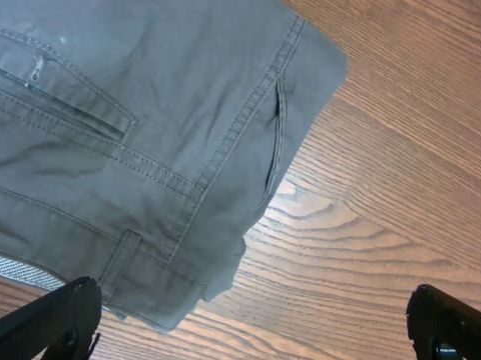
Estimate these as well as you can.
**Question:** Measure the gap from the fingertips to the shorts seen at x=85, y=140. I need it in inches.
**Answer:** Distance is 7in.

